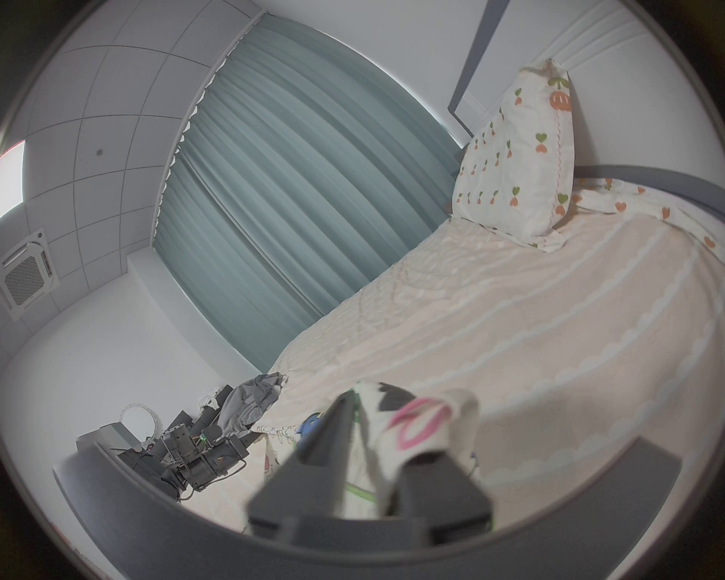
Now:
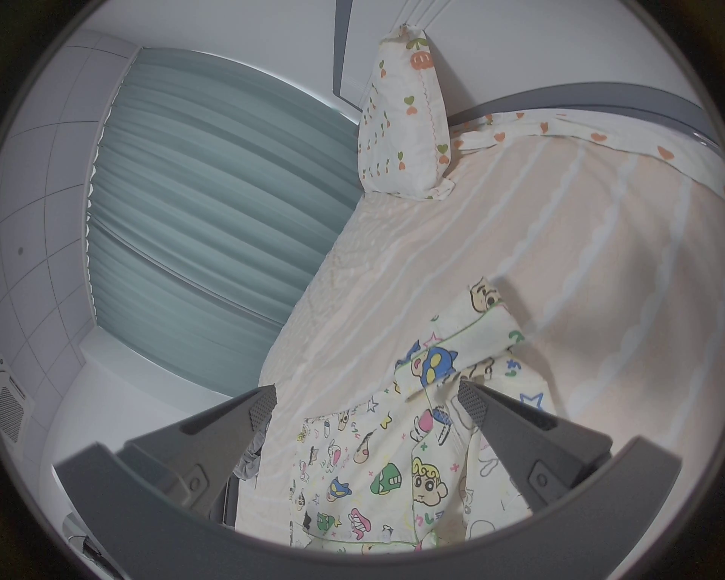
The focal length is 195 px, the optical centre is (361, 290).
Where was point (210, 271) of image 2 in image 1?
[275, 240]
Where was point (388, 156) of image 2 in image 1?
[498, 187]
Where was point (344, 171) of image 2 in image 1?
[434, 189]
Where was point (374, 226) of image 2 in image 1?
[458, 254]
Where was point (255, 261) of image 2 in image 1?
[319, 247]
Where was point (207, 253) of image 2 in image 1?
[277, 222]
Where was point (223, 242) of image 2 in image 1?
[296, 218]
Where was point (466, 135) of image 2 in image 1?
[585, 192]
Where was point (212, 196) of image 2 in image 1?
[300, 172]
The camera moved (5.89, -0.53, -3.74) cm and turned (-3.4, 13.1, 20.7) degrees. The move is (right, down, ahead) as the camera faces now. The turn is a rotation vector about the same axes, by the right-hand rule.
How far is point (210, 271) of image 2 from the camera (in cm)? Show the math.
Same point in image 1: (275, 240)
Lens distortion: too large to triangulate
Depth ≈ 134.4 cm
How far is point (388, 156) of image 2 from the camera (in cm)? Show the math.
Same point in image 1: (498, 187)
Lens distortion: too large to triangulate
Depth ≈ 46.6 cm
